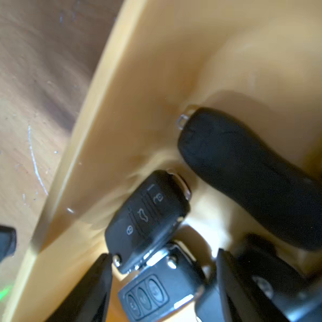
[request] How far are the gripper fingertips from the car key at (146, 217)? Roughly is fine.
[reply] ~1 in
